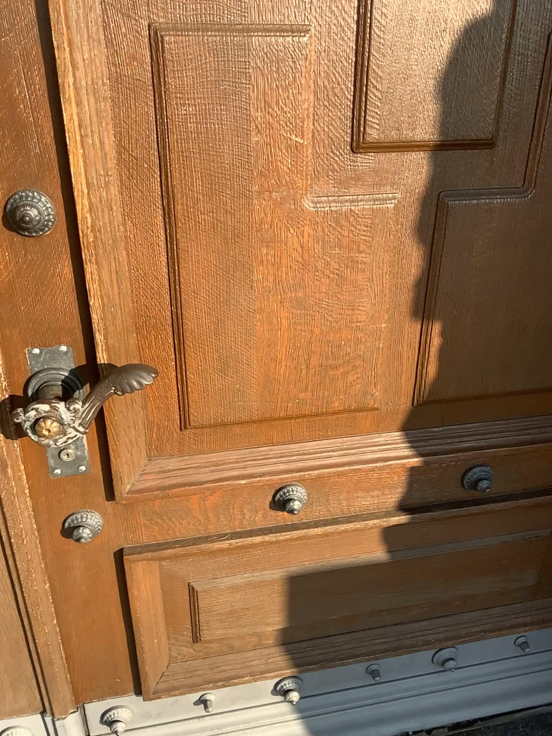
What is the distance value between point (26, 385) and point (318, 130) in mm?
566

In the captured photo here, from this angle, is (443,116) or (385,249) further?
(385,249)

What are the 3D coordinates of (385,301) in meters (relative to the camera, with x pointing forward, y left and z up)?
(0.98, -0.17, 0.11)

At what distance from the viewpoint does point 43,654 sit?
1127 millimetres

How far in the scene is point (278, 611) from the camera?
1240mm

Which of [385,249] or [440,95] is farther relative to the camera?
[385,249]

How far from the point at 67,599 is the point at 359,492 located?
0.56 m

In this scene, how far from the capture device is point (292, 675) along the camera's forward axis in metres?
1.31

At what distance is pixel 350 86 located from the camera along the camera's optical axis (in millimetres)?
837

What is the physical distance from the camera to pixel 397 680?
1.39 m

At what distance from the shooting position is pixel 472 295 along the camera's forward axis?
1012 mm

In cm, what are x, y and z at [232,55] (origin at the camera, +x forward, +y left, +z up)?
(77, 6, 39)

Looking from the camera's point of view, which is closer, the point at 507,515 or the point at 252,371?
the point at 252,371

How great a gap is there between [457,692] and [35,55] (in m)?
1.48

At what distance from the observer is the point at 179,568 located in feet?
3.74

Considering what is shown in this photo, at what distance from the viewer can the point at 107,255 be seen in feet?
2.78

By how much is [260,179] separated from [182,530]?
616mm

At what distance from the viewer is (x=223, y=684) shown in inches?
49.9

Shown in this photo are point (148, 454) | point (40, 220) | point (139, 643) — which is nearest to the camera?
point (40, 220)

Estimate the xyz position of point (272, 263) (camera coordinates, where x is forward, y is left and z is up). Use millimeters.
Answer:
(912, 5, 155)

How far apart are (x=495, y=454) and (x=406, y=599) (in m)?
0.38

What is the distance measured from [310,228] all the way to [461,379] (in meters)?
0.40

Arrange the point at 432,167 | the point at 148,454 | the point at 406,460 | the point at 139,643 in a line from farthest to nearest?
the point at 139,643 → the point at 406,460 → the point at 148,454 → the point at 432,167
